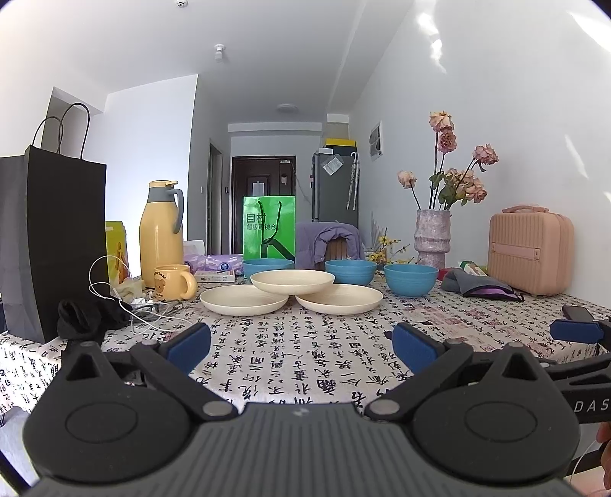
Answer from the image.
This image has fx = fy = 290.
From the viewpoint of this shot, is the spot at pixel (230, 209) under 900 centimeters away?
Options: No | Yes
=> Yes
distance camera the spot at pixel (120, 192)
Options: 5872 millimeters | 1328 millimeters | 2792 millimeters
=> 2792 millimeters
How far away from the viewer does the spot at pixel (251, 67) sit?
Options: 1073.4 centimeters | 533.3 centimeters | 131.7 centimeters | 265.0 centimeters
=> 265.0 centimeters
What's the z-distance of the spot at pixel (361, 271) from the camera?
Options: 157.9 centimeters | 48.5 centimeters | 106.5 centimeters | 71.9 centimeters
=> 71.9 centimeters
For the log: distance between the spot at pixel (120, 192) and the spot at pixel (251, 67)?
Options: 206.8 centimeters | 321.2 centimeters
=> 206.8 centimeters
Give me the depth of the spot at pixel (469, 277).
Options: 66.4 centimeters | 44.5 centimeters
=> 66.4 centimeters
